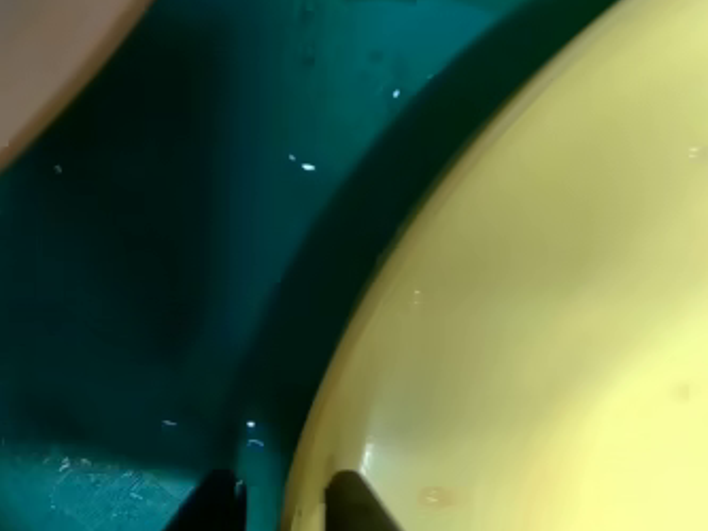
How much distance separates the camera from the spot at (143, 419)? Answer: 0.093 m.
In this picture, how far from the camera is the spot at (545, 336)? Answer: 0.104 m.
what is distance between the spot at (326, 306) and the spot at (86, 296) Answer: 0.032 m.
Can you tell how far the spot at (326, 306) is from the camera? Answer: 0.095 m.
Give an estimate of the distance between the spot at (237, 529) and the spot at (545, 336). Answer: 0.051 m.
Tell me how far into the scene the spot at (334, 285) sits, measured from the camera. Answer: 0.094 m.
